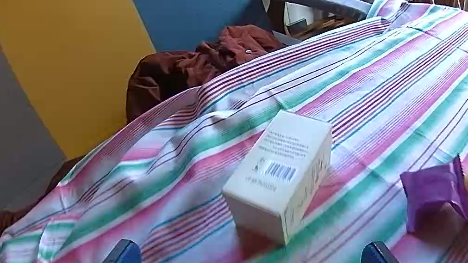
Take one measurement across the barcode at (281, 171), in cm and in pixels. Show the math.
Actual size ~ 2.2 cm
Edge pixels: (266, 167), (294, 176)
Size in pixels = sqrt((294 - 266)**2 + (176 - 167)**2) = 29 px
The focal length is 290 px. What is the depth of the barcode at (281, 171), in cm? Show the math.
Distance = focal length * actual size / size in pixels = 290 * 2.2 / 29 = 22.0 cm
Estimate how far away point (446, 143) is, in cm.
24.9
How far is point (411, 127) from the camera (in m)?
0.274
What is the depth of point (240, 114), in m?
0.308
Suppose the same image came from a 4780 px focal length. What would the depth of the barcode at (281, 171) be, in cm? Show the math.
Distance = focal length * actual size / size in pixels = 4780 * 2.2 / 29 = 362.6 cm
